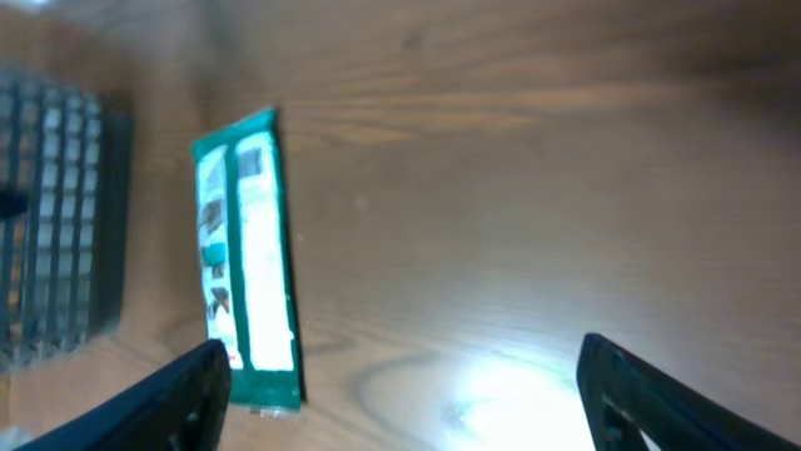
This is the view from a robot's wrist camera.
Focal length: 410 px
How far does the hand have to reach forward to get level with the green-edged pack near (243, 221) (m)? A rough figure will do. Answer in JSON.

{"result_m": 0.31}

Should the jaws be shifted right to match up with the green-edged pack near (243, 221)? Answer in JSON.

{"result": false}

